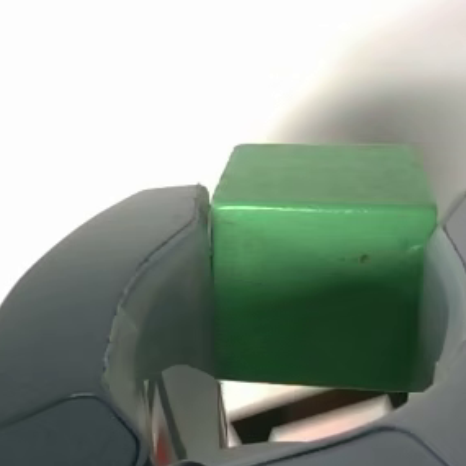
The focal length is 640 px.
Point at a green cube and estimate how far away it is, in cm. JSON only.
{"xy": [321, 229], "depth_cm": 10.7}
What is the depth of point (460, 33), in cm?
24.0
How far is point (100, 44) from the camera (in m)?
0.256
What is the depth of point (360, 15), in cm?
24.1
